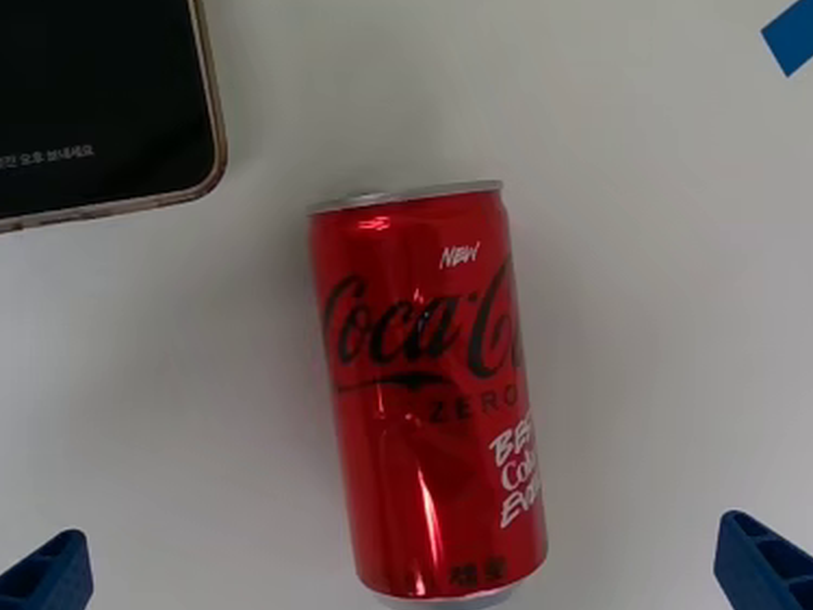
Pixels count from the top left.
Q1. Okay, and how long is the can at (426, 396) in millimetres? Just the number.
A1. 99

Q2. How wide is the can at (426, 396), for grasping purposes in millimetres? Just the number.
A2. 49

